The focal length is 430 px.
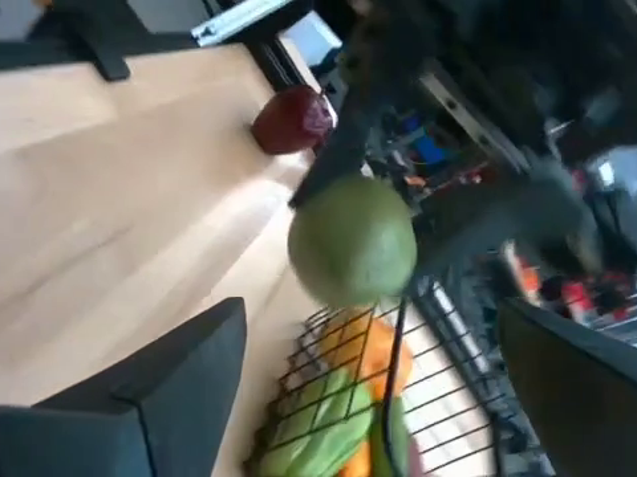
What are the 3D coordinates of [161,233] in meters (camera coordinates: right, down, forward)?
(-0.111, -0.003, 0.310)

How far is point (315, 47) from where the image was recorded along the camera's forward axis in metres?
2.155

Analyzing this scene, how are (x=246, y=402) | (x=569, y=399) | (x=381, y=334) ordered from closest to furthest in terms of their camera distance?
(x=569, y=399), (x=246, y=402), (x=381, y=334)

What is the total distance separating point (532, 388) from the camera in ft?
0.278

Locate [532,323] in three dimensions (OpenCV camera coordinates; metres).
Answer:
(0.045, 0.018, 0.088)

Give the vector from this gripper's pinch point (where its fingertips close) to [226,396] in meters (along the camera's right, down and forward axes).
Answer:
(-0.033, 0.014, -0.018)

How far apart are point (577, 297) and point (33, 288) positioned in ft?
14.362

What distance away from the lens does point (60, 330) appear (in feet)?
0.739

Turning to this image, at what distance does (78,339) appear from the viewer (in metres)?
0.231

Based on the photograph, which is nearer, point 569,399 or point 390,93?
point 569,399

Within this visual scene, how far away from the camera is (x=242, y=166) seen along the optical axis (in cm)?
43.5

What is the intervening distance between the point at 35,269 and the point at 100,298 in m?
0.037

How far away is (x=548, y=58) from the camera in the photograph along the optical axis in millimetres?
159

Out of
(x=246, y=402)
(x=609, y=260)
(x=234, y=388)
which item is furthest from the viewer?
(x=246, y=402)

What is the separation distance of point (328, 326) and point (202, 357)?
11.77 inches

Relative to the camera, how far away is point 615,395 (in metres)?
0.065

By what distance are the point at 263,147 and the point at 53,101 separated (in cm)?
22.6

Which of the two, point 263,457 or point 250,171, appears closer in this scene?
point 263,457

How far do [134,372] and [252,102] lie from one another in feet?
1.592

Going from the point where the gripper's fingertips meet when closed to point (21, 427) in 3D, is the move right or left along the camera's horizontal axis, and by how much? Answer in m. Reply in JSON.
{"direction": "left", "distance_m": 0.040}

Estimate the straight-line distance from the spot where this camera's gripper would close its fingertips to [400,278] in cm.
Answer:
4.6

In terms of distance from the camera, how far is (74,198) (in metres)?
0.265

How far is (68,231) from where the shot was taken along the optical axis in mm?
252

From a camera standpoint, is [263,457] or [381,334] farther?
[381,334]

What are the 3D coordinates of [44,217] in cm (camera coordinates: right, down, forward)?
(-15.3, -1.1, 24.3)

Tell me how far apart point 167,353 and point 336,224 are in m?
0.083

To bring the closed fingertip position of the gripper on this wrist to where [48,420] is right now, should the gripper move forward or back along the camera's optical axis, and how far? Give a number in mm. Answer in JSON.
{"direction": "back", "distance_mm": 67}
